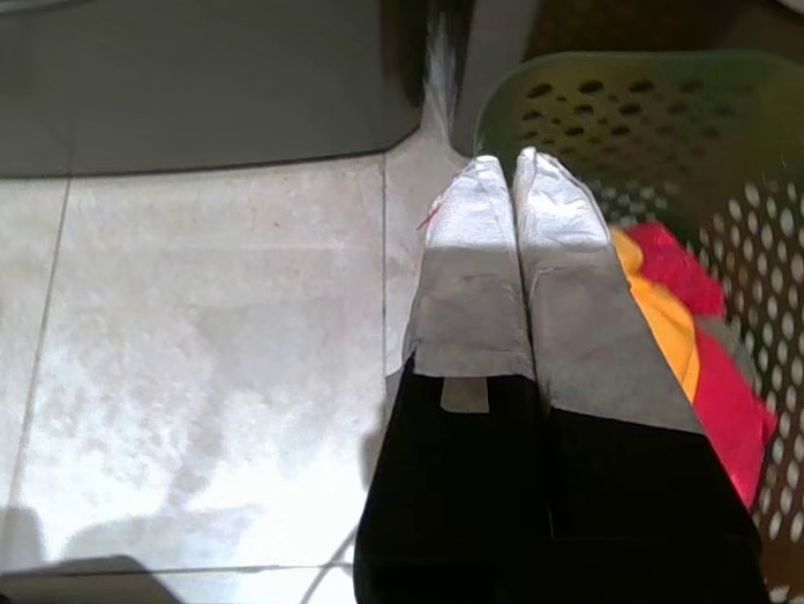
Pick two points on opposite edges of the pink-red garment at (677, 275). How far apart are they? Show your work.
Real size ≈ 10.9 cm
Opposite edges: (633, 227), (713, 315)
Apparent size = √((713 − 633)² + (315 − 227)²) = 119 px
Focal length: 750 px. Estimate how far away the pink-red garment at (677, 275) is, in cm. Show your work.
Distance = focal length × real size / apparent size = 750 × 10.9 / 119 = 68.7 cm
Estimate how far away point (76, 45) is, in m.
0.589
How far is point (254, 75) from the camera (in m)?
0.654
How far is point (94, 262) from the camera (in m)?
0.764
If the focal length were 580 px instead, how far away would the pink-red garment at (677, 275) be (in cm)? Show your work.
Distance = focal length × real size / apparent size = 580 × 10.9 / 119 = 53.1 cm
